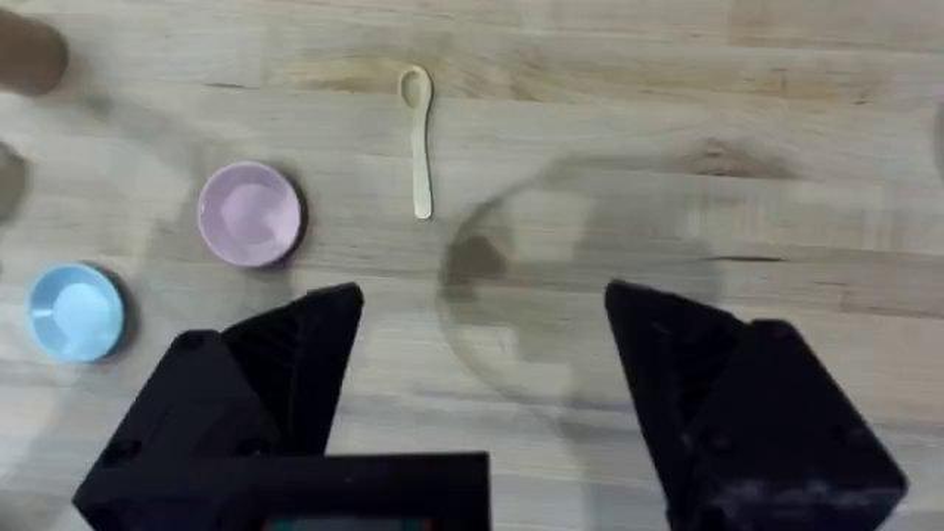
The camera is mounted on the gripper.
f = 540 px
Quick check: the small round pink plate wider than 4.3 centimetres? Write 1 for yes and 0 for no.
1

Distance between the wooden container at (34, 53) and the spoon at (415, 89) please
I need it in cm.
27.7

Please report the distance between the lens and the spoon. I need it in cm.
39.5

